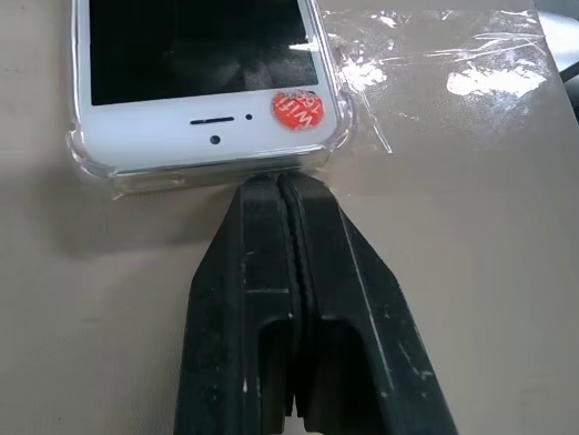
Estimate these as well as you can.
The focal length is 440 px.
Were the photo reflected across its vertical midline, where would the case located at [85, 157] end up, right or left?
Right.
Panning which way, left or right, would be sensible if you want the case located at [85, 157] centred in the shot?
Left.
